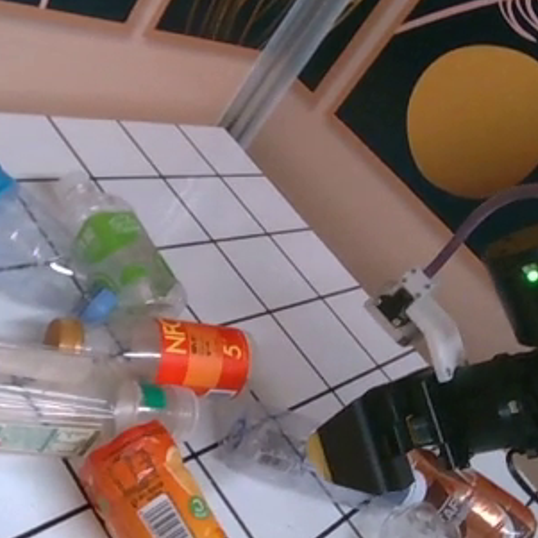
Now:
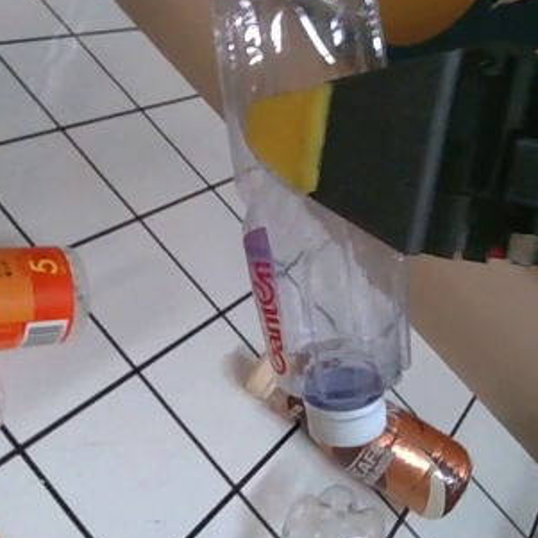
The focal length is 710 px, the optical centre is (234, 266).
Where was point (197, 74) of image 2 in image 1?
[307, 212]
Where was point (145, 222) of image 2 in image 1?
[274, 315]
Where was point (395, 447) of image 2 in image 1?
[473, 499]
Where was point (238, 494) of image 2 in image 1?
[347, 520]
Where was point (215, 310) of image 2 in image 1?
[326, 386]
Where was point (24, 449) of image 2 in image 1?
[197, 456]
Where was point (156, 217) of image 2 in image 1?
[282, 313]
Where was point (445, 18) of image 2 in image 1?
[512, 179]
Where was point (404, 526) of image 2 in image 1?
out of view
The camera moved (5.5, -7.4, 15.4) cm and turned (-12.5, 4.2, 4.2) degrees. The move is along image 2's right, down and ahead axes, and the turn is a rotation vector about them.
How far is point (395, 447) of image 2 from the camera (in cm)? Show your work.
In image 1: (473, 499)
Lens distortion: small
With the camera's turn undone = (473, 499) rotated by (12.5, -4.2, -4.2) degrees = (417, 319)
Shift in y = 319 - 447 = -128 px
Pixels from centre = 319 - 266 = 53 px
Depth = (focal length * move down - pixels from centre * move ahead) / shift = (710 * (-7.4) - 53 * 15.4) / (-128) = (-5254 - 816.2) / (-128) = -6070.2 / (-128) = 47.4 cm
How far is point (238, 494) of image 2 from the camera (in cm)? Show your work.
In image 1: (347, 520)
Lens distortion: small
With the camera's turn undone = (347, 520) rotated by (12.5, -4.2, -4.2) degrees = (301, 348)
Shift in y = 348 - 494 = -146 px
Pixels from centre = 348 - 266 = 82 px
Depth = (focal length * move down - pixels from centre * move ahead) / shift = (710 * (-7.4) - 82 * 15.4) / (-146) = (-5254 - 1262.8) / (-146) = -6516.8 / (-146) = 44.6 cm
